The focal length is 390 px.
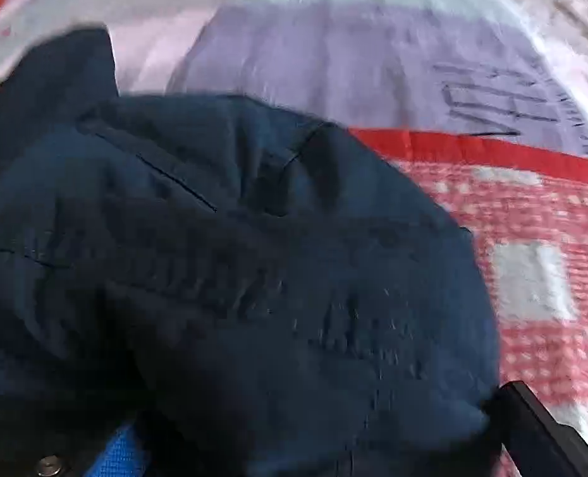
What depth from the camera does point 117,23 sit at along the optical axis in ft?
1.22

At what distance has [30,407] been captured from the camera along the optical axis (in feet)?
0.36

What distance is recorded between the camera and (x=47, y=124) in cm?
18.6

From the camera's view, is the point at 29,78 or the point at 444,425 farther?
the point at 29,78

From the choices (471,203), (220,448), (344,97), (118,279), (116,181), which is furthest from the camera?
(344,97)

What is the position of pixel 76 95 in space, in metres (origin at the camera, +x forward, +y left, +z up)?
(0.200, 0.134, 0.088)

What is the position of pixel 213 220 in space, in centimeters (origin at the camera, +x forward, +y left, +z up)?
(11.8, 2.5, 0.6)

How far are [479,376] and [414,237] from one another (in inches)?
1.86

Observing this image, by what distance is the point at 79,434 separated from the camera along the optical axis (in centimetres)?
10.8

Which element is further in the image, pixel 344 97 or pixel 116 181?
pixel 344 97

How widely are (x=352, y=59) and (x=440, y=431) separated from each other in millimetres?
256

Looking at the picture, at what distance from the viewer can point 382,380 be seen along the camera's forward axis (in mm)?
93

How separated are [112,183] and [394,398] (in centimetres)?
12.7

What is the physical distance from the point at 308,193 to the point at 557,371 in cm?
12.8

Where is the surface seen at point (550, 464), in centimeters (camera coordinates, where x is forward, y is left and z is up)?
(6.3, -5.7, -5.1)

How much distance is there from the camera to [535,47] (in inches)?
11.74

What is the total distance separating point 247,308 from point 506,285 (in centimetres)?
11.9

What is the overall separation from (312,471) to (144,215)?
92mm

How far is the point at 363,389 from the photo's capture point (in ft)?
0.30

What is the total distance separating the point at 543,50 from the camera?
29.6cm

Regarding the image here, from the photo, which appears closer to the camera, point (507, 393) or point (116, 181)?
point (507, 393)

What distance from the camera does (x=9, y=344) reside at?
11.0 centimetres

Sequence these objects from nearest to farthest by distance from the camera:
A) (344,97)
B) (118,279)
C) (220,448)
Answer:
1. (220,448)
2. (118,279)
3. (344,97)
